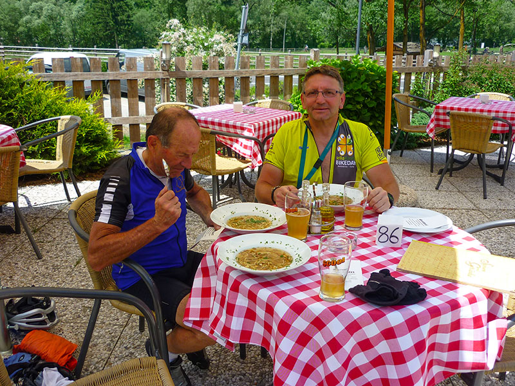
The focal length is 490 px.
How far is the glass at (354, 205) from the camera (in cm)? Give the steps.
Edges: (355, 181), (355, 230)
Physical size ≈ 17.0 cm
Size in pixels = 230 - 181 = 49 px
Distance = focal length · physical size / size in pixels = 490 · 17.0 / 49 = 170.0 cm
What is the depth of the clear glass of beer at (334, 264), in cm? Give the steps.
Edges: (336, 233), (329, 301)
Physical size ≈ 17.6 cm
Size in pixels = √((336 - 329)² + (301 - 233)²) = 68 px
Distance = focal length · physical size / size in pixels = 490 · 17.6 / 68 = 126.8 cm
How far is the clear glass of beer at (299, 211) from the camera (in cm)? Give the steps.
Edges: (300, 189), (297, 238)
Physical size ≈ 16.3 cm
Size in pixels = √((300 - 297)² + (238 - 189)²) = 49 px
Distance = focal length · physical size / size in pixels = 490 · 16.3 / 49 = 163.0 cm
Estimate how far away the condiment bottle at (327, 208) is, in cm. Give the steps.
Edges: (326, 183), (328, 232)
Physical size ≈ 17.0 cm
Size in pixels = √((328 - 326)² + (232 - 183)²) = 49 px
Distance = focal length · physical size / size in pixels = 490 · 17.0 / 49 = 170.0 cm
